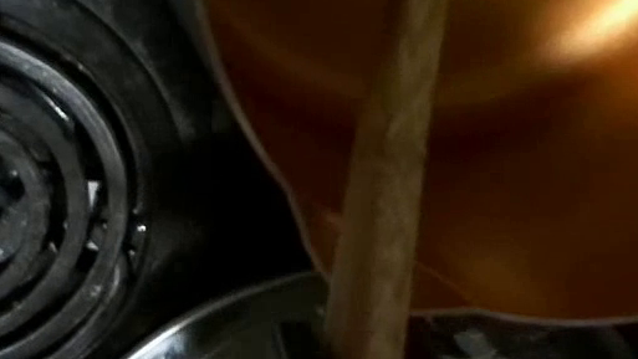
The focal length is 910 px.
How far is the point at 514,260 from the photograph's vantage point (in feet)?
0.812

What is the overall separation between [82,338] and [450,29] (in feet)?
0.561

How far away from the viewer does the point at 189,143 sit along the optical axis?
319 millimetres

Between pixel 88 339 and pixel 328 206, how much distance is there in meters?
0.167

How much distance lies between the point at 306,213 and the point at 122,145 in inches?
5.27

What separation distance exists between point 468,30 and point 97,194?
13.9 cm

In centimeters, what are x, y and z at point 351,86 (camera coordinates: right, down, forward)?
(1.0, -3.1, 31.5)

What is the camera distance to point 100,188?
31.3 cm

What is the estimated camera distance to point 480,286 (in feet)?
0.748

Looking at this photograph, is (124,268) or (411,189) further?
(124,268)

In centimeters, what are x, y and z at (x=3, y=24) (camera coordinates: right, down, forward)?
(-9.9, -4.9, 28.3)

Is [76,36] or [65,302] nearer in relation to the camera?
[76,36]

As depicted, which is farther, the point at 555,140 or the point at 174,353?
the point at 174,353

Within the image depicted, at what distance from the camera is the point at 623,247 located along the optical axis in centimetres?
25.7

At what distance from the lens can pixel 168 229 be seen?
1.083ft

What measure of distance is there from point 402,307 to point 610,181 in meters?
0.152

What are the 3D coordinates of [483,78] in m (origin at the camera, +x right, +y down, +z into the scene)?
(0.055, -0.034, 0.336)

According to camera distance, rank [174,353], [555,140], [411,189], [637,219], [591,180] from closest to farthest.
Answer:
1. [411,189]
2. [637,219]
3. [591,180]
4. [555,140]
5. [174,353]

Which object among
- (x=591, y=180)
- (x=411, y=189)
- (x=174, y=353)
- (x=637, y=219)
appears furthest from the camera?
(x=174, y=353)

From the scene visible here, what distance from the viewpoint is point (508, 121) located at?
12.92 inches

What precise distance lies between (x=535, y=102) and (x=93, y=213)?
0.157 metres

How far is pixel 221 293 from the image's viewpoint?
35.0cm

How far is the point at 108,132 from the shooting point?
0.987 feet
